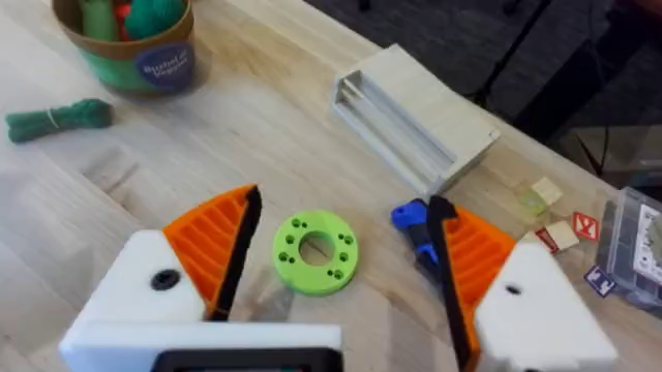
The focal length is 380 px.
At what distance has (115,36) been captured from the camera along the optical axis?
1.392 feet

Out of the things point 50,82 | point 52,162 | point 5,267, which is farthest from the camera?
point 50,82

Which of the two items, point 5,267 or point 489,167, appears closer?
point 5,267

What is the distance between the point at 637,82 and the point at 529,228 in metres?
2.171

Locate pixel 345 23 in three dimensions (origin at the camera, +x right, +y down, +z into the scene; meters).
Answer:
(0.053, -0.804, 1.934)

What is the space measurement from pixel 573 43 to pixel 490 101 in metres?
0.805

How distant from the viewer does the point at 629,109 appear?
1.897 m

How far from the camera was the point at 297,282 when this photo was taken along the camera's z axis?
36.2cm

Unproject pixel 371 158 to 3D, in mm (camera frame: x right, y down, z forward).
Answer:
(45, -27, 469)

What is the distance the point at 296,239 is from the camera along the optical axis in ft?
1.256

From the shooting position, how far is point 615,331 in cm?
40.5

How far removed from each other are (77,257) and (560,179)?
0.564 m

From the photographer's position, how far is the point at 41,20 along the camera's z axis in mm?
504

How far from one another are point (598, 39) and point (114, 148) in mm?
1383

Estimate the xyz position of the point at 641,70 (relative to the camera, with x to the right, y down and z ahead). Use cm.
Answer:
(168.0, -60.2, 207.2)

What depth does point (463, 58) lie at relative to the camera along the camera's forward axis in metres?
1.923

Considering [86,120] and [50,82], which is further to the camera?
[50,82]

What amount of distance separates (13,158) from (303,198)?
31.1 cm

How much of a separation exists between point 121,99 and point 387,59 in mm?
332

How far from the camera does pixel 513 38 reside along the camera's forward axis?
2.063 m

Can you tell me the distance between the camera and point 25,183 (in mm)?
391

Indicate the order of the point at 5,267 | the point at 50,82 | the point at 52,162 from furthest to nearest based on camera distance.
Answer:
1. the point at 50,82
2. the point at 52,162
3. the point at 5,267
